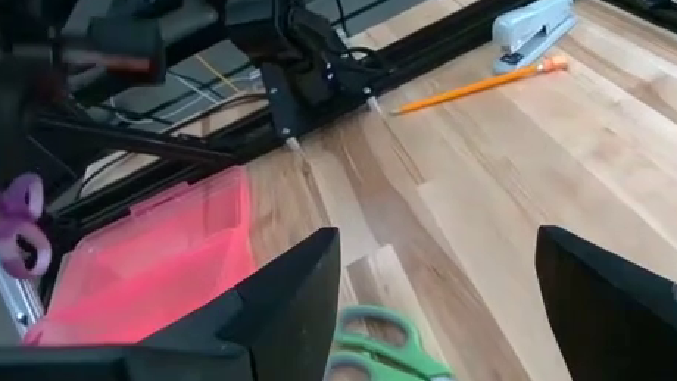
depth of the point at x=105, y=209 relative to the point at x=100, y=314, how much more Approximately 0.124 metres
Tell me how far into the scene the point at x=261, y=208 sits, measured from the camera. Approximately 0.528 metres
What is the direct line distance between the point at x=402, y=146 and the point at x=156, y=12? Approximately 0.669 metres
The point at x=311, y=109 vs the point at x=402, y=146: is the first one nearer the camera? No
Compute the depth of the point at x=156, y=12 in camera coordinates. Approximately 0.940 metres
